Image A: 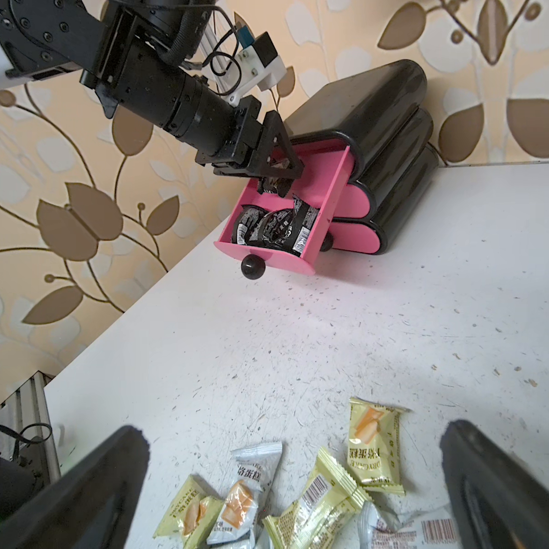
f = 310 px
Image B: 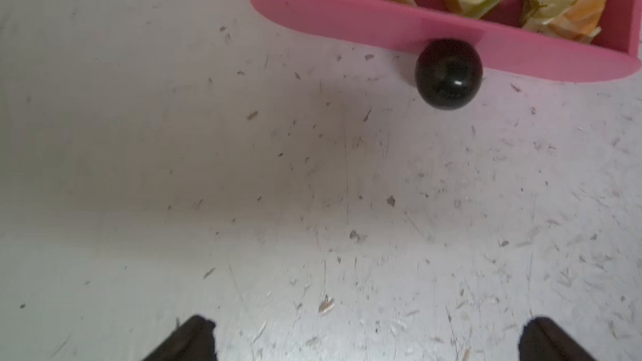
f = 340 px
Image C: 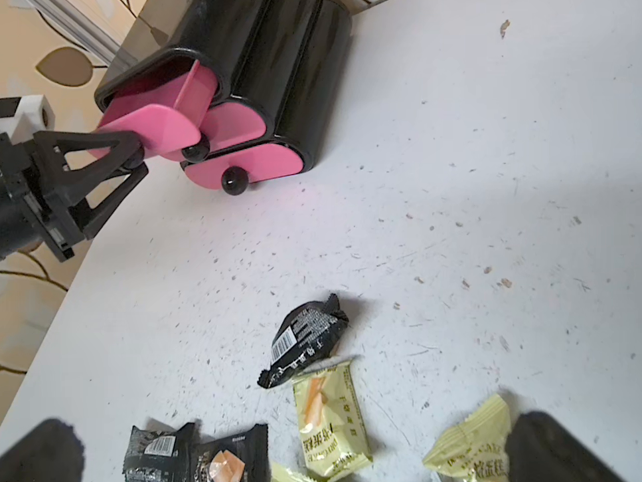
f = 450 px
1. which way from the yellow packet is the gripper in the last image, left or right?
left
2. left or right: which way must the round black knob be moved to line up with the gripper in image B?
left
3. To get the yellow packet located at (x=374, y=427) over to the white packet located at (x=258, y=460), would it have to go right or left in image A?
left
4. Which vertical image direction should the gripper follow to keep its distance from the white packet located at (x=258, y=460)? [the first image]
up
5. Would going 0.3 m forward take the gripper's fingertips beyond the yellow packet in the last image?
yes
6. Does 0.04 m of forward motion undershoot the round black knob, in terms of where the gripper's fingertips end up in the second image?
yes
